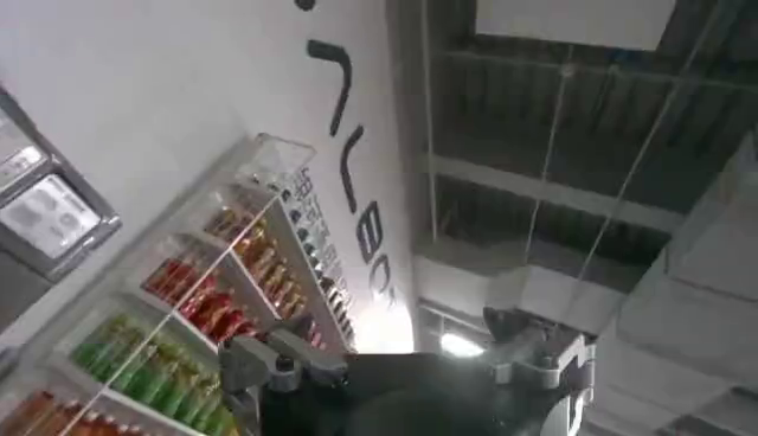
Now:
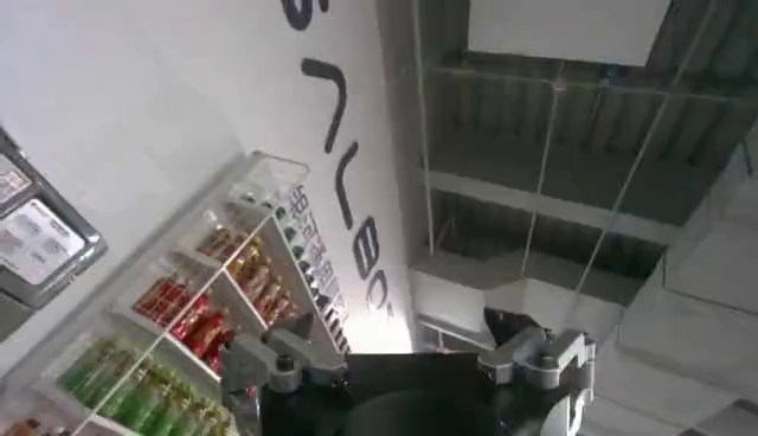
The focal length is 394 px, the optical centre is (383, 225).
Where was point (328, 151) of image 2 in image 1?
[333, 134]
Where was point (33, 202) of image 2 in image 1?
[50, 177]
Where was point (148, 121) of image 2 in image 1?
[155, 101]
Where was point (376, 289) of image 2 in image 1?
[378, 273]
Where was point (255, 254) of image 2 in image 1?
[261, 235]
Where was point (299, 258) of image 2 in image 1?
[303, 241]
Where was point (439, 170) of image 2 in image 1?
[444, 154]
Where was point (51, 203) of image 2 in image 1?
[69, 179]
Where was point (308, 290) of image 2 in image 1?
[312, 273]
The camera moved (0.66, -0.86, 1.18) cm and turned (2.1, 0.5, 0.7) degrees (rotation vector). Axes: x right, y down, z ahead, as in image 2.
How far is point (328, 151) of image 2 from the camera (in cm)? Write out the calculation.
In image 1: (333, 134)
Lens distortion: small
With the camera's turn undone = (333, 134) rotated by (-2.1, -0.5, -0.7) degrees = (329, 150)
Parallax in x = 329 − 328 = 1 px, too small to triangulate
Depth ≈ 275.1 cm
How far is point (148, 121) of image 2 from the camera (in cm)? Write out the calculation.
In image 1: (155, 101)
Lens distortion: small
With the camera's turn undone = (155, 101) rotated by (-2.1, -0.5, -0.7) degrees = (151, 119)
Parallax in x = 151 − 148 = 3 px, too small to triangulate
Depth ≈ 154.8 cm
